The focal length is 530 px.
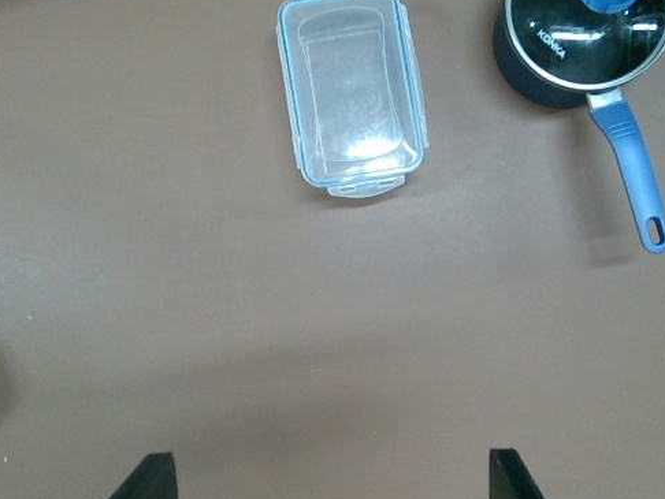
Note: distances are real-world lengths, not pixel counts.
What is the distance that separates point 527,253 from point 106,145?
52.6cm

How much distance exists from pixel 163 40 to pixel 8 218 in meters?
0.290

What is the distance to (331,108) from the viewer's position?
57.6cm

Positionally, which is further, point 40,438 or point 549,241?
point 40,438

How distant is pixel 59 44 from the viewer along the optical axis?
67.6 cm

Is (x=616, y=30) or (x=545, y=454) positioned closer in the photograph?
(x=616, y=30)

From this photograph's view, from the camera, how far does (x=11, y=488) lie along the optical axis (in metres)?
0.670

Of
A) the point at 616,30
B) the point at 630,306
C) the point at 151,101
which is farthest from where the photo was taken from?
the point at 151,101

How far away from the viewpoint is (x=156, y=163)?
2.167 ft

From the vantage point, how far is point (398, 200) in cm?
63.0

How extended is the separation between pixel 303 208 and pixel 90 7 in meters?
0.360

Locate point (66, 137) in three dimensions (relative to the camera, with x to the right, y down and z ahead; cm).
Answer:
(-32.5, -13.7, 67.3)

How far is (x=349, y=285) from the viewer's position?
633mm

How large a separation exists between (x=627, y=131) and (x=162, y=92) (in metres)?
0.530

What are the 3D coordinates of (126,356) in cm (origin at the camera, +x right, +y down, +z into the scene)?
(-25.1, 13.1, 65.9)

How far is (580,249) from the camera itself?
0.607m

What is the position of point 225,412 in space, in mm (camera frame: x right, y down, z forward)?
(-130, 198, 645)

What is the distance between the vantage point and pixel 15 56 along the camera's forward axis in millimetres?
681

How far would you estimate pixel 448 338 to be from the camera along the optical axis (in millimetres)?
620

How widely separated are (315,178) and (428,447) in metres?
0.344

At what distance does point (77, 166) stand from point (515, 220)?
1.755 feet

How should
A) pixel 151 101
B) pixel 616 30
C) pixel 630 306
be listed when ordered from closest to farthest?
pixel 616 30 < pixel 630 306 < pixel 151 101

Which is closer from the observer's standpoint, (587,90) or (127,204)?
(587,90)
